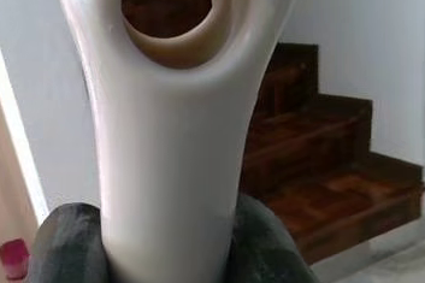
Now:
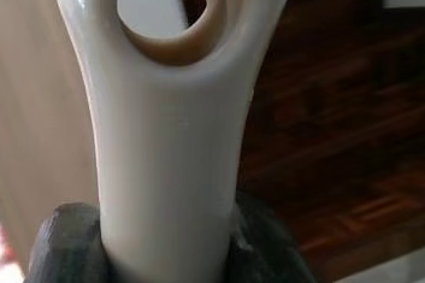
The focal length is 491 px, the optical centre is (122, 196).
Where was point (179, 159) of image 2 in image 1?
moved
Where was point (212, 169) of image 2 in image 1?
on the gripper
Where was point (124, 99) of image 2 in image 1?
moved
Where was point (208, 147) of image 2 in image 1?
on the gripper
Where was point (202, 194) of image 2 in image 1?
on the gripper
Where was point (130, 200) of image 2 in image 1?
moved
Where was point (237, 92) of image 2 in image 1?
on the gripper
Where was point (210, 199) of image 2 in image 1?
on the gripper
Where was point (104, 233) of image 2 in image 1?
on the gripper
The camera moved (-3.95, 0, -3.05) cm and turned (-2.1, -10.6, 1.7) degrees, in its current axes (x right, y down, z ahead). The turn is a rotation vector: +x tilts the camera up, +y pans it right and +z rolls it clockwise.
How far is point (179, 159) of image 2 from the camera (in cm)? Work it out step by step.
In image 1: it moved, so can't triangulate
Depth ≈ 6.3 cm
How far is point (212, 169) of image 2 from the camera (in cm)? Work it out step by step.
In image 1: it moves with the camera, so can't triangulate
Depth ≈ 6.5 cm
